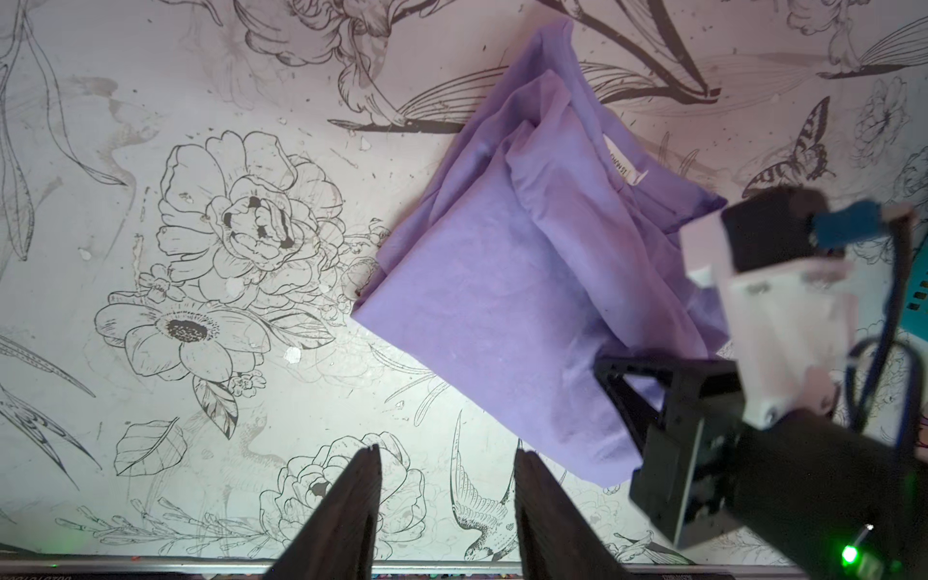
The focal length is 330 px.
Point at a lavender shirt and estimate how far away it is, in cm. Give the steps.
Location: (501, 326)
Endpoints: (474, 402), (650, 156)
Apparent size = sqrt((650 - 474)**2 + (402 - 156)**2) = 302 px
Actual size ~ 20.9 cm
Depth = focal length * actual size / apparent size = 330 * 20.9 / 302 = 22.8 cm
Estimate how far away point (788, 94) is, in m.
0.245
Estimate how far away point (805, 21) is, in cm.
23.2
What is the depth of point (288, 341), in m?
0.228
